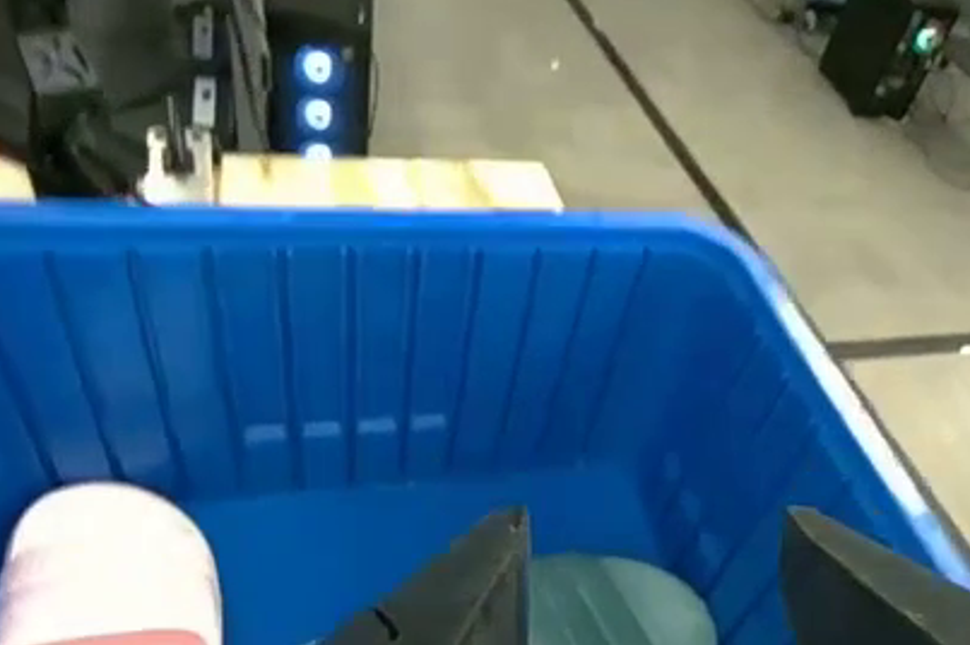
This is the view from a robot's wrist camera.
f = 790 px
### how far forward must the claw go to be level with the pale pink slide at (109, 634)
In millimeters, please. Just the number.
205

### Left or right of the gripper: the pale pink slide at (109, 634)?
left

